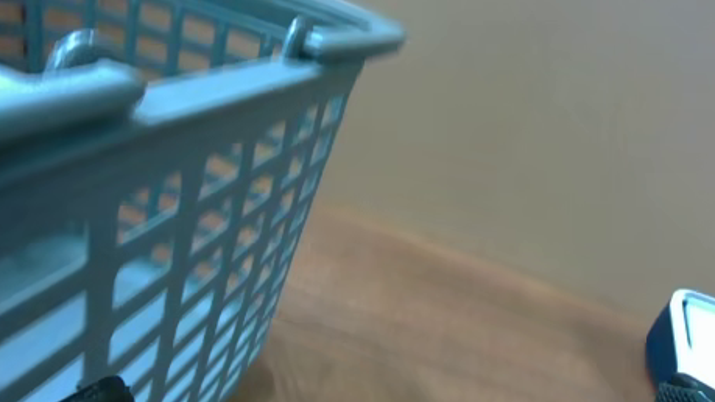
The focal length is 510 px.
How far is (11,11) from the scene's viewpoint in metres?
0.386

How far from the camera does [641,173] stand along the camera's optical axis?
0.566m

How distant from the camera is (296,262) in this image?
1.850 ft

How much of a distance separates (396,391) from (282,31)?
0.297m

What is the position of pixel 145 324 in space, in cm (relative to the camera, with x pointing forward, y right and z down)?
(17.5, -7.1, 4.2)

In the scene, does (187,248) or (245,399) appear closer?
(187,248)

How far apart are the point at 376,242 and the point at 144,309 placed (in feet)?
1.608

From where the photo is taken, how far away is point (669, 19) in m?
0.505

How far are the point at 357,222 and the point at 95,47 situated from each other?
375 millimetres

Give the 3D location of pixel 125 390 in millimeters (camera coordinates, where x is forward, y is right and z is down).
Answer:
(90, -41, 33)

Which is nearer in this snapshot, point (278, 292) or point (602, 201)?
point (278, 292)

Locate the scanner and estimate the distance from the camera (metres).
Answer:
[714, 351], 0.460 metres

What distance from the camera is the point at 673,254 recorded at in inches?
23.07

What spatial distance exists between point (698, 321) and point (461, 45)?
0.392 metres

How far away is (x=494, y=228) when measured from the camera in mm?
645

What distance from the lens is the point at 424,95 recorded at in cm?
61.1

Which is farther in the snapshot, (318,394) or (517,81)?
(517,81)

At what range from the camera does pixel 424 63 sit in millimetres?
598
